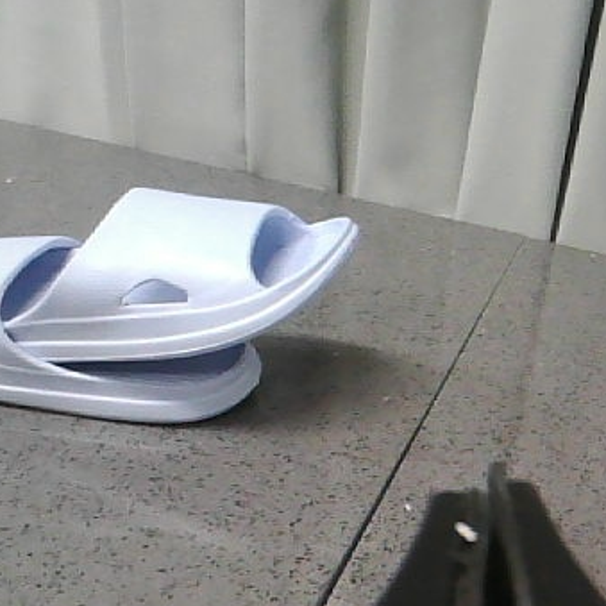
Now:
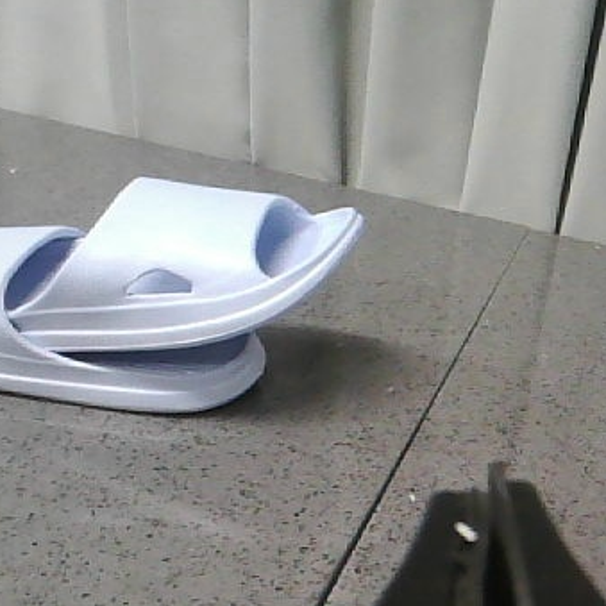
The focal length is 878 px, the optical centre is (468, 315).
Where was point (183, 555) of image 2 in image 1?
[178, 565]
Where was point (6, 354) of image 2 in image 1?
[1, 365]
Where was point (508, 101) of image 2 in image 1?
[504, 109]
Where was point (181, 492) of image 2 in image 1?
[176, 502]
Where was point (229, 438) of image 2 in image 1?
[225, 448]
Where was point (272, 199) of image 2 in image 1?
[268, 209]
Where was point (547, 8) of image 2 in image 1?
[542, 17]
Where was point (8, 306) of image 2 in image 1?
[3, 316]
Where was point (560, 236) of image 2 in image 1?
[556, 245]
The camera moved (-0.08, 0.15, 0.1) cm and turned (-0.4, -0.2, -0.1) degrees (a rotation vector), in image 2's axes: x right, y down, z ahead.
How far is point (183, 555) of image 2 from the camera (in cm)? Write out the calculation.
Same point in image 1: (178, 565)
Lens distortion: small
Corrected for the turn = (178, 565) rotated by (0.4, 0.2, 0.1) degrees = (182, 558)
Parallax in y = 558 − 555 = 3 px, too small to triangulate
Depth by eye ≈ 36.0 cm
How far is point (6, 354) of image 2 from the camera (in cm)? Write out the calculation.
Same point in image 1: (1, 365)
Lens distortion: small
Corrected for the turn = (1, 365) rotated by (0.4, 0.2, 0.1) degrees = (5, 358)
Parallax in y = 358 − 354 = 4 px, too small to triangulate
Depth by eye ≈ 42.9 cm
